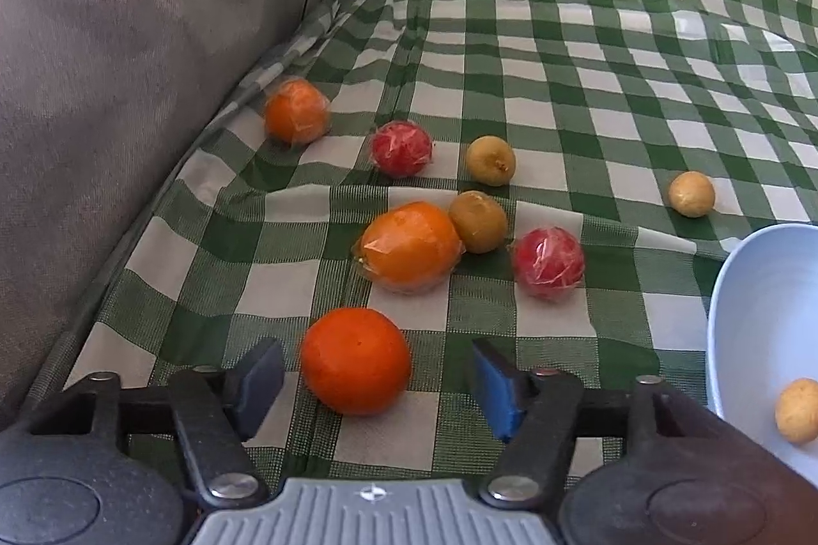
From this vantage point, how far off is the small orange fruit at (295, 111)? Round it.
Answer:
Roughly 26 cm
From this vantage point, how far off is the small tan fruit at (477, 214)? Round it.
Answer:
Roughly 20 cm
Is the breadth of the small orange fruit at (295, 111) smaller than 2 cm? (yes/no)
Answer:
No
